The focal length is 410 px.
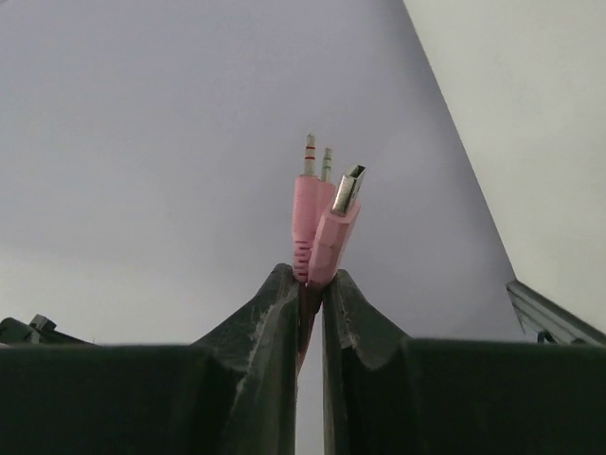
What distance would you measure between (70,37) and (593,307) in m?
0.79

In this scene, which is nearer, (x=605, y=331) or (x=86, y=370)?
(x=86, y=370)

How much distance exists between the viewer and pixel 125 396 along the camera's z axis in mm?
32

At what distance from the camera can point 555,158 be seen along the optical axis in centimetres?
33.5

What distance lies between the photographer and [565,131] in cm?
30.2

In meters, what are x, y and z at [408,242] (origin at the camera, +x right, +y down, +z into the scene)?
(0.168, 0.023, 0.643)

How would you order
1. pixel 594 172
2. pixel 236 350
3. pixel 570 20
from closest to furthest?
pixel 236 350
pixel 570 20
pixel 594 172

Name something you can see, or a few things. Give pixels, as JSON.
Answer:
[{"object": "pink plugs", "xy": [324, 213]}]

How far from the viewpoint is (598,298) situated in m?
0.36

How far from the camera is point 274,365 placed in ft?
0.24

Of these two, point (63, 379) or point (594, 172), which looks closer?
point (63, 379)

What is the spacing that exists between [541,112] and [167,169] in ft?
1.74

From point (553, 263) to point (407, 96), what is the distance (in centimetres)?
32.2

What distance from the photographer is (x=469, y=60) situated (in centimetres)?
41.4

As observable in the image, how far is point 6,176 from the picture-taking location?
67.9 centimetres

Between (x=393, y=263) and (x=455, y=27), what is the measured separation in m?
0.35

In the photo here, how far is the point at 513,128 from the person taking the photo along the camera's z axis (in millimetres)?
387

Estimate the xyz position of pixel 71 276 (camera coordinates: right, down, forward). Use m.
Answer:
(-0.384, 0.081, 0.692)
